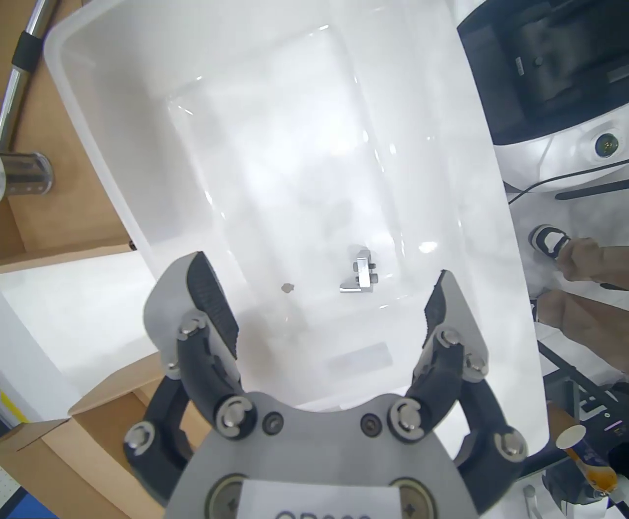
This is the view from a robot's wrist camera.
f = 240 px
[request] How far back from the lens is pixel 195,310?
[reply] 9.1 centimeters
[request] Are the camera and the small metal bracket at 362,276 separated by more than 40 centimeters?
[reply] nope
[request] Estimate the distance from the camera to pixel 358,366.
[reply] 28.0 centimeters
[request] Tell me how far it is between pixel 195,310 and the small metal bracket at 362,276.
[reply] 17.1 centimeters
[request] How much distance separates the camera from pixel 163,311?
[reply] 9.0 centimeters
[request] From where this photo was taken, how far away is pixel 362,380?
[reply] 28.6 centimeters
[request] From where this photo was taken, how far away is pixel 70,126?
[reply] 21.2 centimeters
[request] What's the distance from my viewpoint to pixel 288,367?
[reply] 28.2 centimeters
